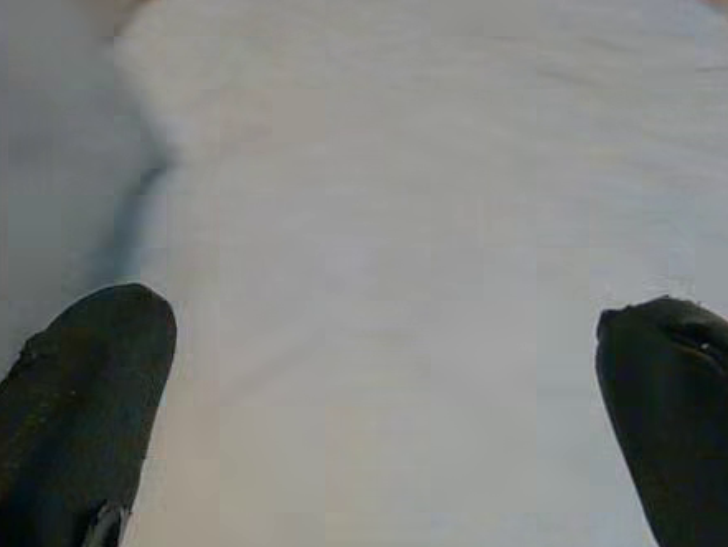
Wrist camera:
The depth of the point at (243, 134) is 52.0 cm.
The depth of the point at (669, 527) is 8.5 cm.
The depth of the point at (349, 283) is 38.2 cm.
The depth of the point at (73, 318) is 8.7 cm.
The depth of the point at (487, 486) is 28.4 cm.
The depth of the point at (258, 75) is 61.2 cm.
